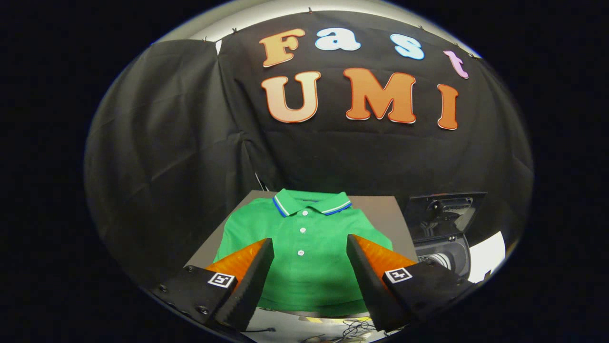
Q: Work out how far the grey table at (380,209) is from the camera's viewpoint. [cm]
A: 33.6 cm.
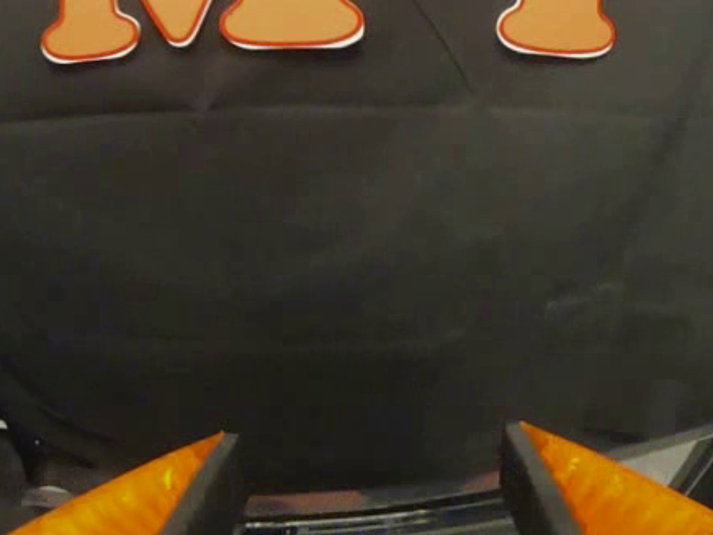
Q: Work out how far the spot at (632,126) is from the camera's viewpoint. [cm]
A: 63.1 cm.
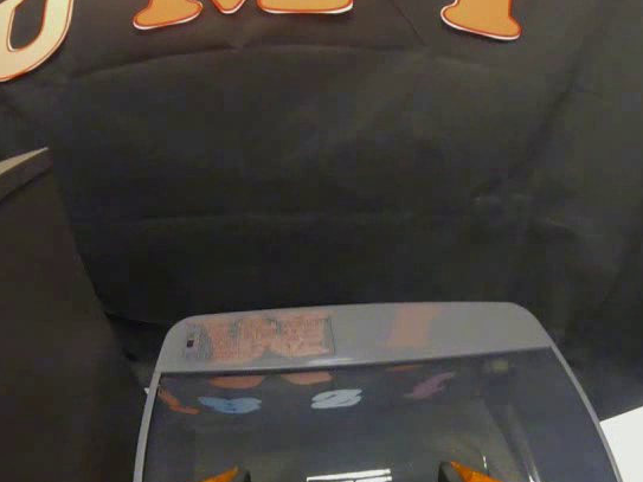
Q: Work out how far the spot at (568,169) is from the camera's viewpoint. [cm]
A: 73.3 cm.
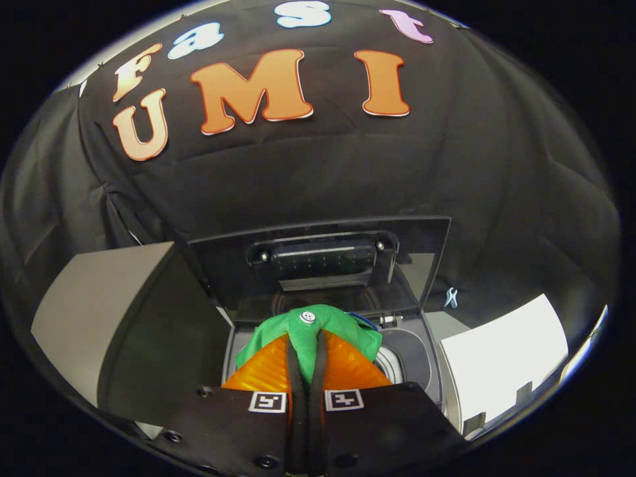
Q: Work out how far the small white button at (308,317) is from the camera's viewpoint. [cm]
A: 13.8 cm.
